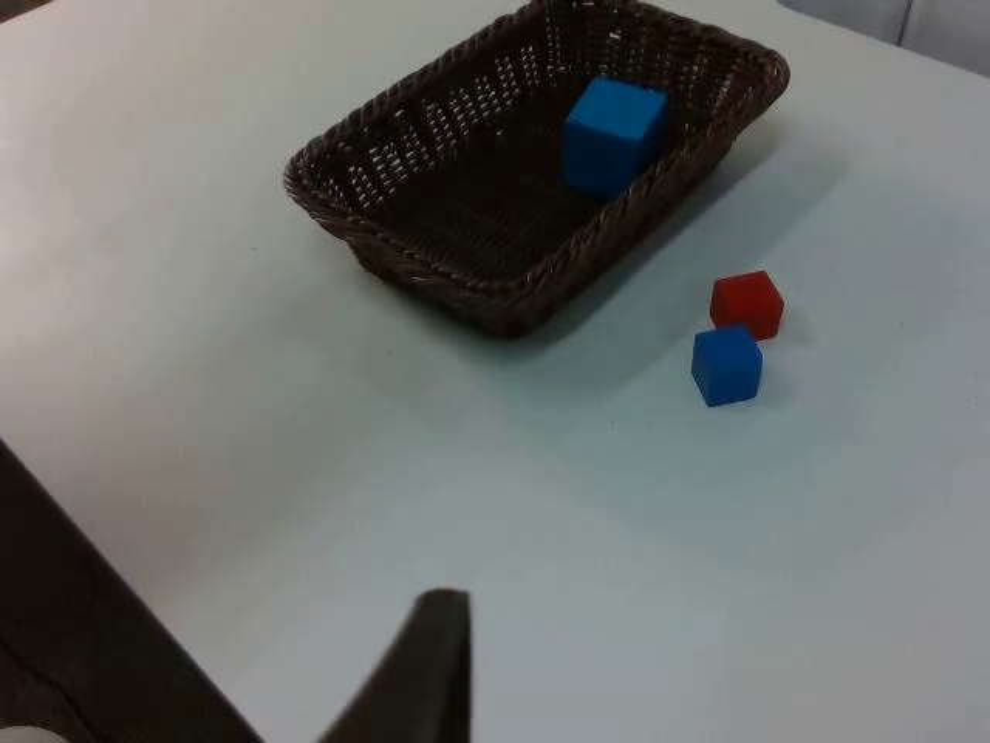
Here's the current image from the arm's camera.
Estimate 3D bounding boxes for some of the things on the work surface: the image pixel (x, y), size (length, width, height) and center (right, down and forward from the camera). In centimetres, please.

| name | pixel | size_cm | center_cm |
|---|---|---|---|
| red cube | [752, 301] | [3.2, 2.8, 2.8] | [14.2, -3.4, 53.8] |

